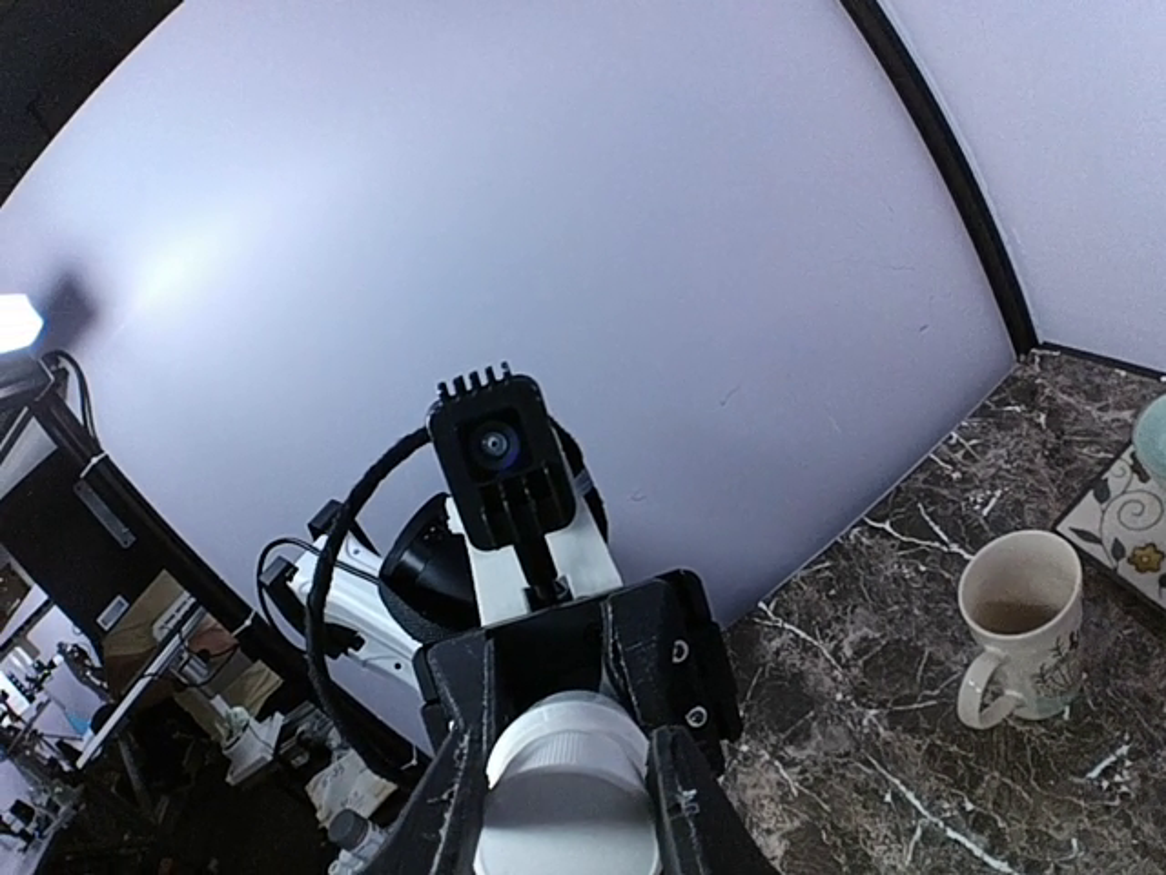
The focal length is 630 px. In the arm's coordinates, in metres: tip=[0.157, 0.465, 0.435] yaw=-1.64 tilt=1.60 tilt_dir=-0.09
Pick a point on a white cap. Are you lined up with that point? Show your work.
White cap: at (569, 802)
Where the gripper would land, going straight down: (568, 756)
Gap right in the image ≈ 0.005 m
Gap up in the image ≈ -0.016 m
Image right, in the arm's axes = (cos(yaw), sin(yaw)) = (cos(-1.64), sin(-1.64)) = (-0.069, -0.998)
Image up, in the arm's axes = (-sin(yaw), cos(yaw)) = (0.998, -0.069)
Move = gap right × image right + gap up × image up = 0.005 × (-0.069, -0.998) + (-0.016) × (0.998, -0.069) = (-0.016, -0.004) m
Target = tip + move = (0.157, 0.465) + (-0.016, -0.004) = (0.141, 0.461) m
Length of the move = √((-0.016)² + (-0.004)²) = 0.016 m
Lined up (within 0.02 m)? 0.016 < 0.02, so yes
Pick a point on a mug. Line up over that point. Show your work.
Mug: at (1022, 582)
Where the gripper would land, going straight down: (568, 756)
Gap right in the image ≈ 0.178 m
Gap up in the image ≈ 0.230 m
Image right, in the arm's axes = (cos(yaw), sin(yaw)) = (cos(-1.64), sin(-1.64)) = (-0.069, -0.998)
Image up, in the arm's axes = (-sin(yaw), cos(yaw)) = (0.998, -0.069)
Move = gap right × image right + gap up × image up = 0.178 × (-0.069, -0.998) + 0.230 × (0.998, -0.069) = (0.217, -0.194) m
Target = tip + move = (0.157, 0.465) + (0.217, -0.194) = (0.374, 0.271) m
Length of the move = √(0.217² + (-0.194)²) = 0.291 m
Lined up already (within 0.02 m)? 0.291 ≥ 0.02, so no
